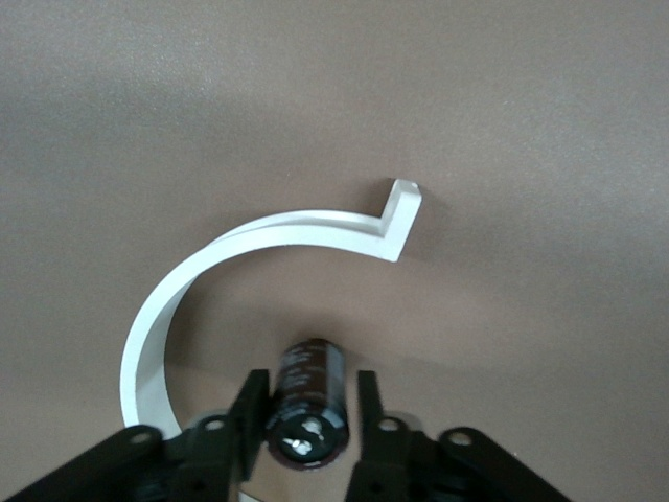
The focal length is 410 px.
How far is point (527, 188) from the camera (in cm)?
15.4
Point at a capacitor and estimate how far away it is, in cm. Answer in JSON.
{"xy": [307, 426], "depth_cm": 13.4}
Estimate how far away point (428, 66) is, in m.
0.145
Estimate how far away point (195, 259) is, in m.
0.144
